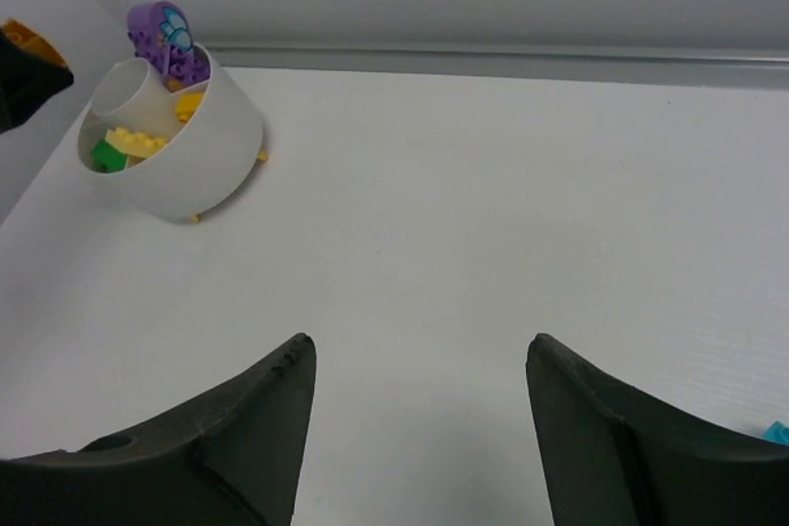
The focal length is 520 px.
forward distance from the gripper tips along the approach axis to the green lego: 295 millimeters
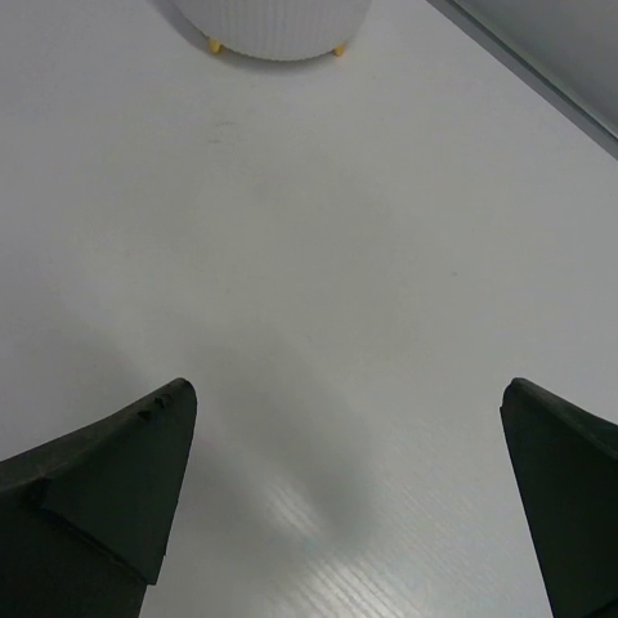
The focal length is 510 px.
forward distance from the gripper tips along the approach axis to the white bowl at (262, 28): 263 millimeters
